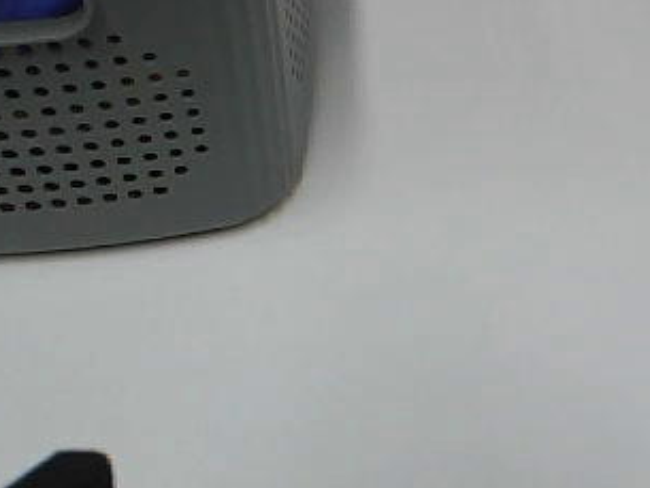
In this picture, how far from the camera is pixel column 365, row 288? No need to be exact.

46 cm from the camera.

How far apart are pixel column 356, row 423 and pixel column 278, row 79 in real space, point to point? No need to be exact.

14 cm or so.

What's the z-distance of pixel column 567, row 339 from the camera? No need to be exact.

43 cm from the camera.

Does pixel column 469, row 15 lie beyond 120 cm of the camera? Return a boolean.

false

